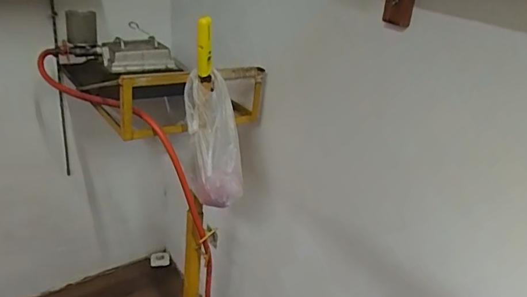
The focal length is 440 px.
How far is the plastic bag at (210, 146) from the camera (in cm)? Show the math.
Opposite edges: (213, 69), (221, 207)
Physical span ≈ 33.8 cm
Span in the image = sqrt((221 - 213)^2 + (207 - 69)^2) = 138 px
Distance from the camera = focal length * physical span / span in the image = 440 * 33.8 / 138 = 107.8 cm
